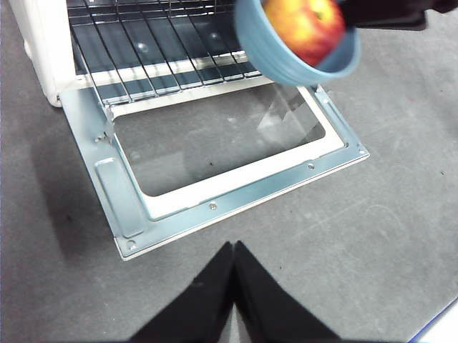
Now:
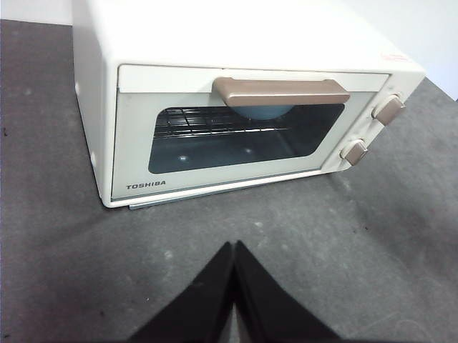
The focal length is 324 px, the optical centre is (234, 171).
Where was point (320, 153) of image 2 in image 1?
hidden
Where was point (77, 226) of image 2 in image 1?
[27, 130]
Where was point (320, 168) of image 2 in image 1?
hidden
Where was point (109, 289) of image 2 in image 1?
[74, 194]
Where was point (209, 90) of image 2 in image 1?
out of view
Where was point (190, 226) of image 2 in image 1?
[157, 126]
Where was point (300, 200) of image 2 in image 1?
[276, 93]
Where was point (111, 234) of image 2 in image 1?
[67, 137]
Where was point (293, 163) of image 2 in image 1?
hidden
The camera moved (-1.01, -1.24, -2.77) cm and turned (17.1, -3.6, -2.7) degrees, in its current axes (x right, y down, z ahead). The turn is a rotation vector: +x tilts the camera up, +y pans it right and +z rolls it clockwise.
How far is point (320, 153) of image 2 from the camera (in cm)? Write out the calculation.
In image 1: hidden, so can't triangulate
Estimated depth ≈ 45.8 cm
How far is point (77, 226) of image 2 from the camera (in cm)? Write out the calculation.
In image 1: (27, 130)
Lens distortion: small
Without the rotation = (27, 130) rotated by (-17.1, 3.6, 2.7) degrees = (54, 218)
Disparity in x = 54 − 77 = -23 px
Pixels from centre = 54 − 234 = -180 px
Depth = (focal length × move right − pixels from centre × move ahead) ÷ disparity = (324 × (-1.01) − (-180) × (-2.77)) ÷ (-23) = (-327.24 − 498.6) ÷ (-23) = -825.84 ÷ (-23) = 35.9 cm
